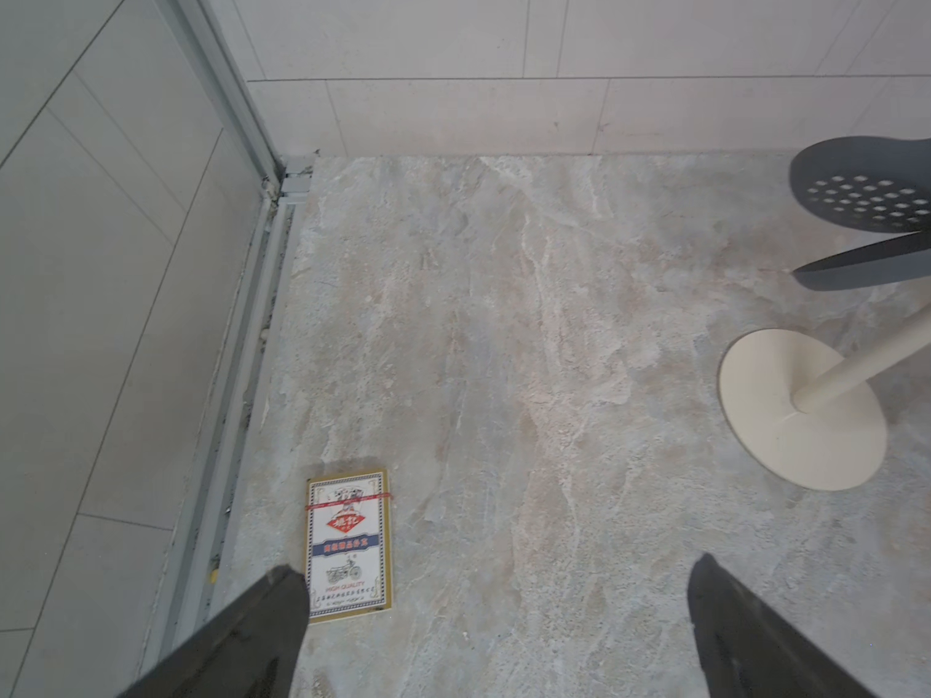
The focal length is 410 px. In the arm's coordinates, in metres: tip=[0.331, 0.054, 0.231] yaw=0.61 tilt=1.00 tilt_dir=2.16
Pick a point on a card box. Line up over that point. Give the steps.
Card box: at (348, 548)
Where the gripper would land: (488, 598)
Error right in the image ≈ -0.096 m
Error up in the image ≈ 0.027 m
Image right, in the arm's axes = (cos(yaw), sin(yaw)) = (cos(0.61), sin(0.61)) = (0.820, 0.573)
Image up, in the arm's axes = (-sin(yaw), cos(yaw)) = (-0.573, 0.820)
Move = error right × image right + error up × image up = -0.096 × (0.820, 0.573) + 0.027 × (-0.573, 0.820) = (-0.094, -0.033) m
New position = tip + move = (0.331, 0.054) + (-0.094, -0.033) = (0.237, 0.021) m
Length of the move = √((-0.094)² + (-0.033)²) = 0.100 m
Lined up already (within 0.02 m)? 0.100 ≥ 0.02, so no
